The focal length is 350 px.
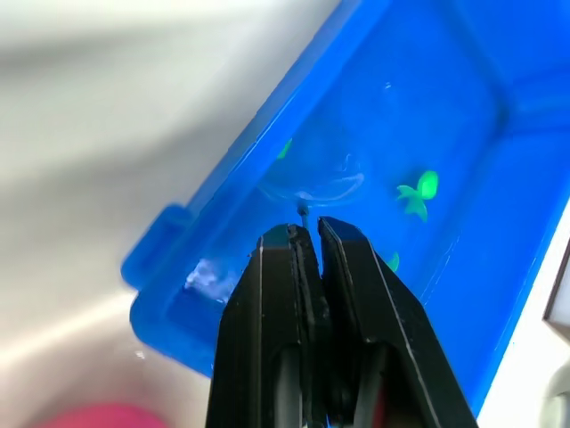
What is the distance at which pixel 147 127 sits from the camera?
0.18 meters

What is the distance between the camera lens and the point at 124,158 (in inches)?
6.76

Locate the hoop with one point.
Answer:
(312, 186)

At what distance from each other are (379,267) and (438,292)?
19.5 centimetres

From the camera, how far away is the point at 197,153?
18.7cm

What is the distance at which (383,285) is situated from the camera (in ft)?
0.21

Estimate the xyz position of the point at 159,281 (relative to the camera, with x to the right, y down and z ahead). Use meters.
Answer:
(-0.038, 0.022, 0.109)

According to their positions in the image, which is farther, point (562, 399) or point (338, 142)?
point (562, 399)

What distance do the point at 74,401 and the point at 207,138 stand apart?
144 millimetres

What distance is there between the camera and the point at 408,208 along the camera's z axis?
0.24m

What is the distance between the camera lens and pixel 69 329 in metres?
0.16

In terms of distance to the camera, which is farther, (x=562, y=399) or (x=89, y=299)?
(x=562, y=399)

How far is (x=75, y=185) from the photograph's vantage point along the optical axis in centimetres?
16.3

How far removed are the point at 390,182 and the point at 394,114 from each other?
0.04 meters

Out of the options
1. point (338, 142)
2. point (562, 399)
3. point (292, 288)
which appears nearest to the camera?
point (292, 288)

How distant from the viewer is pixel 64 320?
16.1cm

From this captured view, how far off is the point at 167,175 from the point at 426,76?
0.615ft

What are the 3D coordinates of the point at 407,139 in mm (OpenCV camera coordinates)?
(85, -48, 236)
